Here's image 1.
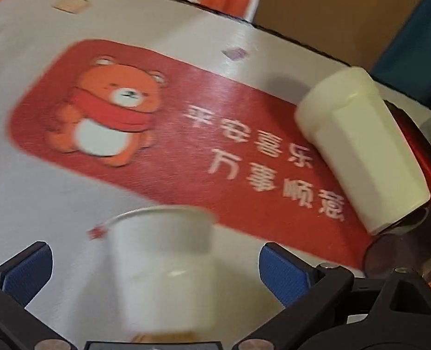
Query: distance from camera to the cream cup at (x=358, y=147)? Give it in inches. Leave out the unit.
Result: 10.7
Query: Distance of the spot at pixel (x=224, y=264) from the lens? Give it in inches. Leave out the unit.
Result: 9.5
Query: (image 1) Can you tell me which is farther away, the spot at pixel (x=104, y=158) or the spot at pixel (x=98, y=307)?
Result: spot at pixel (x=104, y=158)
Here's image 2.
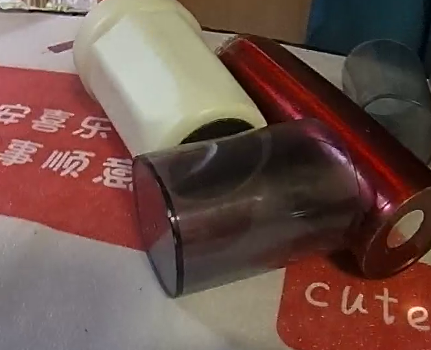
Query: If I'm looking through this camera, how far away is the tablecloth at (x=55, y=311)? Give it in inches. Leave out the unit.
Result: 8.0
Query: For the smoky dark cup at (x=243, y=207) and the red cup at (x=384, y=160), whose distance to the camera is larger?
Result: red cup
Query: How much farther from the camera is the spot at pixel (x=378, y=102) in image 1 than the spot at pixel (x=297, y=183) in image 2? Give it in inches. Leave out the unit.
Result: 2.8
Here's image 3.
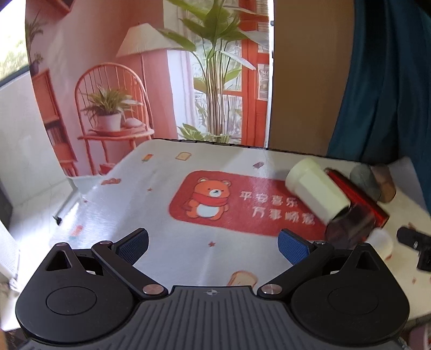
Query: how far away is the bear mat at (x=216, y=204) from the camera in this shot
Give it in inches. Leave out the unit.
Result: 16.8
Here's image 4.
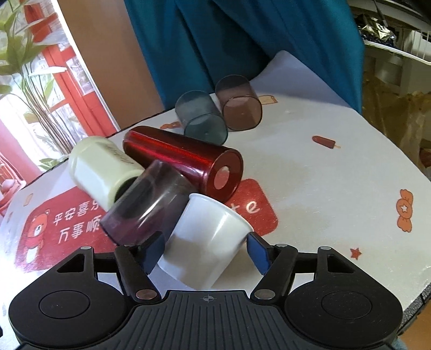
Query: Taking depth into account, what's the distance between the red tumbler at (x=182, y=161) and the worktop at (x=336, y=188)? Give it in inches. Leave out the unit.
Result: 6.7
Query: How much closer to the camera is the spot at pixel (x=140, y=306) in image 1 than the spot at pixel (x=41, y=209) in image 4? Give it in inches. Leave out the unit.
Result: 5.2
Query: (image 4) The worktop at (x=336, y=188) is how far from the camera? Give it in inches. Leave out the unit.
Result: 7.5
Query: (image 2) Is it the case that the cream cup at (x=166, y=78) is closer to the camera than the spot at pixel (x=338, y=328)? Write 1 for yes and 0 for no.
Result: 0
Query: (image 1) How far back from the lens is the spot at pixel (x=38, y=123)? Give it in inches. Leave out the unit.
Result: 10.2
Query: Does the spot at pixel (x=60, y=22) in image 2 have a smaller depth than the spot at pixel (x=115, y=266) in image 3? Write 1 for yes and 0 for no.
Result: 0
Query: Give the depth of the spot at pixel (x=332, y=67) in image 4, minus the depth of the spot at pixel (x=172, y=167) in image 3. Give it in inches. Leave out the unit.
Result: -12.0
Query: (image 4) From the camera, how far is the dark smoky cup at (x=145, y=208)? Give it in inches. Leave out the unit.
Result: 6.8
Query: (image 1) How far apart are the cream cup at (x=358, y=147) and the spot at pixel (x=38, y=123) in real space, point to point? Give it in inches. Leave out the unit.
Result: 10.6
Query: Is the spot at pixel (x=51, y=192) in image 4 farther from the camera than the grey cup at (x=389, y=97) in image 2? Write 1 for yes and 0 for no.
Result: 1
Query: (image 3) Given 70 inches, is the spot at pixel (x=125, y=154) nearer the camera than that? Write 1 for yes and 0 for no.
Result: 1
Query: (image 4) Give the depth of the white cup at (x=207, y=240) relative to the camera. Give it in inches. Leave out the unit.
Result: 5.5
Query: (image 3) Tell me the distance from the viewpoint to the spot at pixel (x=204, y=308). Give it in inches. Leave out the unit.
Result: 2.0
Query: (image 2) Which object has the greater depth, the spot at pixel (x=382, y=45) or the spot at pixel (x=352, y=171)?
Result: spot at pixel (x=382, y=45)
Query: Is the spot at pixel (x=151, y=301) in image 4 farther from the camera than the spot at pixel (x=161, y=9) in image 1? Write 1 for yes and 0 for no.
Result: 0
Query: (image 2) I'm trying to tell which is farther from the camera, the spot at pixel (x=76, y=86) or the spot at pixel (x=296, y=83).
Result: spot at pixel (x=76, y=86)
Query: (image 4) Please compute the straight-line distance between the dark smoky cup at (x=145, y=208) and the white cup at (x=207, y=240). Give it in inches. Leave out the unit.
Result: 2.7
